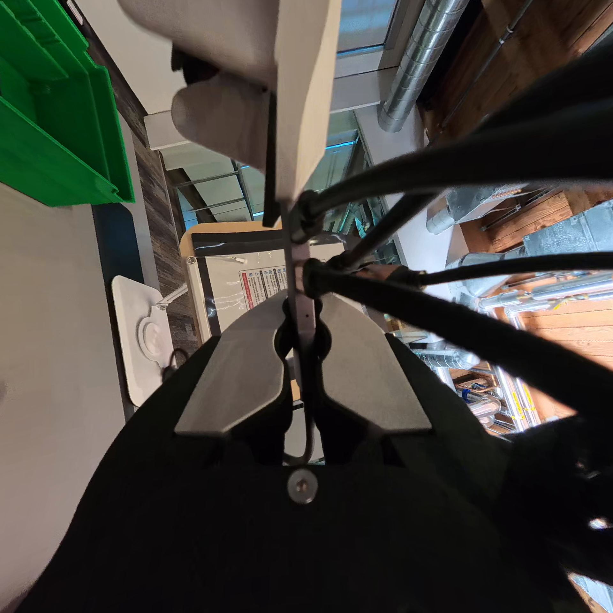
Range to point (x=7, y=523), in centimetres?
22
